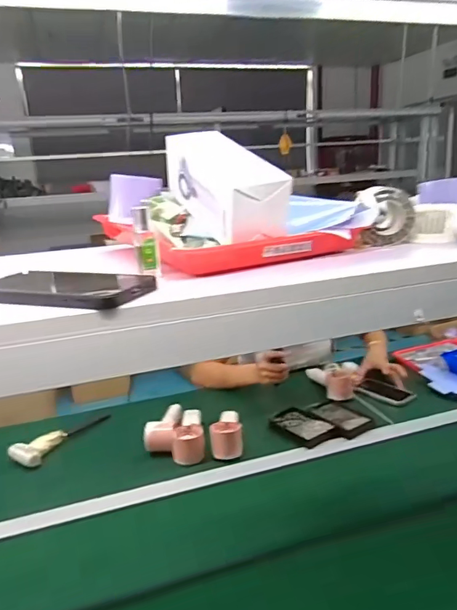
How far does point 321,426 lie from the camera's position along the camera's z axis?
105.3 cm

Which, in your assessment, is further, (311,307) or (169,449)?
(311,307)

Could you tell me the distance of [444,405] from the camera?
1.223 metres

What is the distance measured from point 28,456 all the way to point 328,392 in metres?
0.758

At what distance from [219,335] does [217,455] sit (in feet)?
1.928

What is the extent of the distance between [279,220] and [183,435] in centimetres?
65.2

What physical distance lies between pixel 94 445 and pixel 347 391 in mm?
667

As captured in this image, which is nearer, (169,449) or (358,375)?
(169,449)

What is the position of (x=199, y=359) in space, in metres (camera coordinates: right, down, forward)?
(-0.097, 0.181, 1.543)

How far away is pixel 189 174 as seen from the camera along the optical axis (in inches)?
20.12

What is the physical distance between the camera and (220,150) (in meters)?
0.512

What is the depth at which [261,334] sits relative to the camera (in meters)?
1.498

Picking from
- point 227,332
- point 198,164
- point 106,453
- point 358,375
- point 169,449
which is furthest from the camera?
point 227,332

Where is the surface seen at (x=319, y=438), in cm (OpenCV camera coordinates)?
(20.2, 29.6, 103.3)

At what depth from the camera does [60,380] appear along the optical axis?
1.587 metres

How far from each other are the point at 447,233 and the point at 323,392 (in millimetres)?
830

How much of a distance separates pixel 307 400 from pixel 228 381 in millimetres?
242

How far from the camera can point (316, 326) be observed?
1.438 metres

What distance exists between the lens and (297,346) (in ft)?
4.732

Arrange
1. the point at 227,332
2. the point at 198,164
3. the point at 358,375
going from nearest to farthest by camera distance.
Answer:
the point at 198,164 → the point at 358,375 → the point at 227,332

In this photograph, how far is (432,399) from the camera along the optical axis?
1248mm

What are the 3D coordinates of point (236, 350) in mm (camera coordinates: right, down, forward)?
(27, 150, 1525)

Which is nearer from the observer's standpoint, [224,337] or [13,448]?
[13,448]
